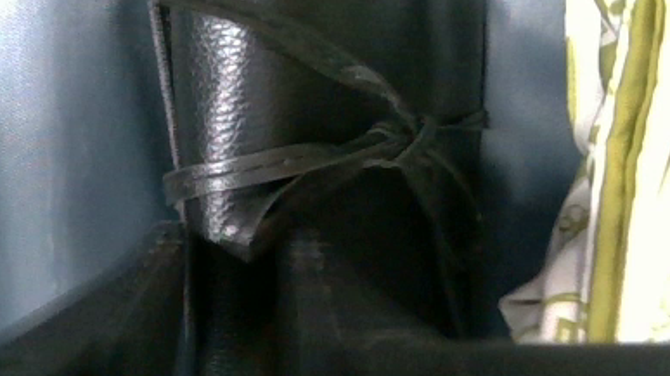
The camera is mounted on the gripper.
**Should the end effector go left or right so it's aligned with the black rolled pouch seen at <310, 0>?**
Right.

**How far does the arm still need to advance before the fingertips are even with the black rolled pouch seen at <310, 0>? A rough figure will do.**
2 centimetres.

